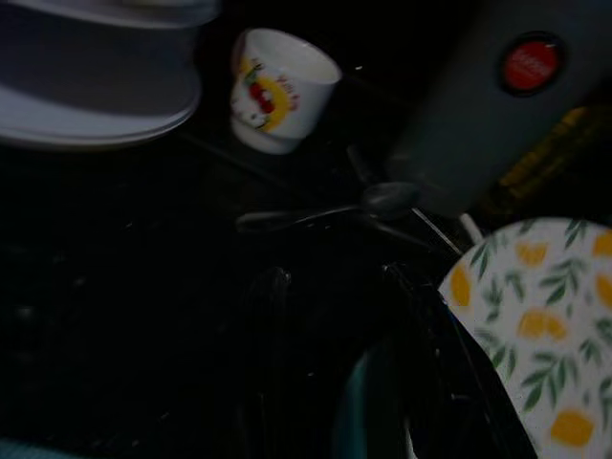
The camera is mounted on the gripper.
**Question:** Would you say point 84,119 is behind point 283,157, depth-wise, from the camera's view?
[1] No
[2] Yes
**Answer:** 1

**Question:** Tell me the distance between the camera and point 61,105.
[1] 9 in
[2] 4 in
[3] 42 in
[4] 20 in
**Answer:** 1

**Question:** What is the depth value of point 582,128?
[1] 6 in
[2] 14 in
[3] 9 in
[4] 21 in
**Answer:** 2

**Question:** Looking at this photo, is point 473,101 farther from the camera than point 409,167?
[1] No
[2] Yes
**Answer:** 1

**Question:** In this picture, how far from the camera is point 514,363?
[1] 5 in
[2] 12 in
[3] 8 in
[4] 3 in
**Answer:** 3

